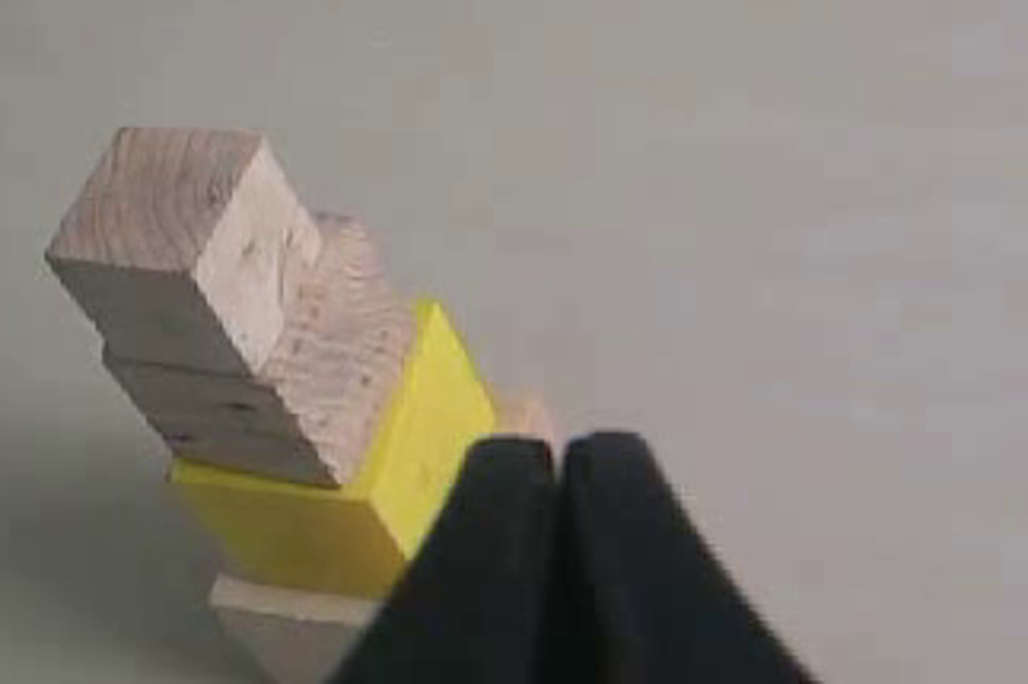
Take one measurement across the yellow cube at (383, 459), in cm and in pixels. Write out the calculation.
Physical size ≈ 8.3 cm
Endpoints: (231, 561), (485, 392)
Apparent size = √((485 − 231)² + (561 − 392)²) = 305 px
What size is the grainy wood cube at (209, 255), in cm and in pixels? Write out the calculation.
Physical size ≈ 5.3 cm
Endpoints: (82, 197), (296, 295)
Apparent size = √((296 − 82)² + (295 − 197)²) = 235 px
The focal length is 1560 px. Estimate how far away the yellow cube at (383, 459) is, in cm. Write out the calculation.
Distance = focal length × physical size / apparent size = 1560 × 8.3 / 305 = 42.5 cm
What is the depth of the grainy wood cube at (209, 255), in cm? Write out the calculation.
Distance = focal length × physical size / apparent size = 1560 × 5.3 / 235 = 35.2 cm
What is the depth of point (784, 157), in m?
0.603
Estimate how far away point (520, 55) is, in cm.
67.4
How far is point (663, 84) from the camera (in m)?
0.643
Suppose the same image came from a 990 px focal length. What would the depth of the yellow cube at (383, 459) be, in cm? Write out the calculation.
Distance = focal length × physical size / apparent size = 990 × 8.3 / 305 = 26.9 cm
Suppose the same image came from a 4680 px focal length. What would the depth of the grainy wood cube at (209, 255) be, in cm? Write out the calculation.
Distance = focal length × physical size / apparent size = 4680 × 5.3 / 235 = 105.5 cm
